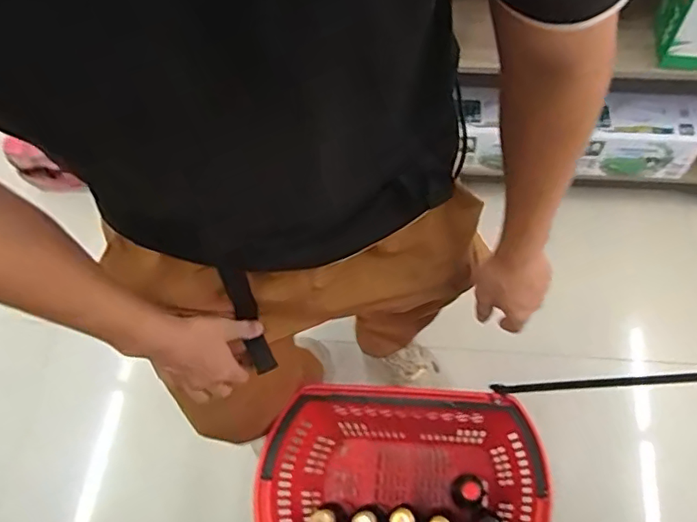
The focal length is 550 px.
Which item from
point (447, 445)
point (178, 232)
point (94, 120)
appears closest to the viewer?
point (94, 120)

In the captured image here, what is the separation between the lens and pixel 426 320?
1066 mm

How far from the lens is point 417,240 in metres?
0.578

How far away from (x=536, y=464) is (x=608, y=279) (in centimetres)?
64.1

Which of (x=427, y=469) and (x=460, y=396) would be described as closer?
(x=460, y=396)

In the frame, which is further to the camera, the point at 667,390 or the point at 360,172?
the point at 667,390

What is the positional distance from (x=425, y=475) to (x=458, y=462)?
0.080 metres

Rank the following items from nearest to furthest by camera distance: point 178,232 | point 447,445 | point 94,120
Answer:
point 94,120 → point 178,232 → point 447,445

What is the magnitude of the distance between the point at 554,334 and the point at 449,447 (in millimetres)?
376

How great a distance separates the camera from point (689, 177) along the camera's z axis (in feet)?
4.144

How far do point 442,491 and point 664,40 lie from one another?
0.966 metres

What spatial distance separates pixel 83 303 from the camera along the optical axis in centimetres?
49.2

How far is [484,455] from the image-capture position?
1113 mm

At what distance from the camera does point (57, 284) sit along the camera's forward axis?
1.537 feet

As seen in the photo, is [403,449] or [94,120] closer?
[94,120]

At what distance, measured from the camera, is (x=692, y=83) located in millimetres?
984

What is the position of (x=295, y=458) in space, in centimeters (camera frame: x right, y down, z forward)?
(-9.2, 36.4, 101.8)

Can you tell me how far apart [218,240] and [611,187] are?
116.2cm

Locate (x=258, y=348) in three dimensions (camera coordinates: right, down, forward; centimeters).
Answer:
(-10.5, 10.8, 68.4)

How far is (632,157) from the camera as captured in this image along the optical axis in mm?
1159

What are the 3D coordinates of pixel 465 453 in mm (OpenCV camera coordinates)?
(252, 412, 1136)

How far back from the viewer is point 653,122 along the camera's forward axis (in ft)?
3.699

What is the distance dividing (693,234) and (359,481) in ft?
3.337
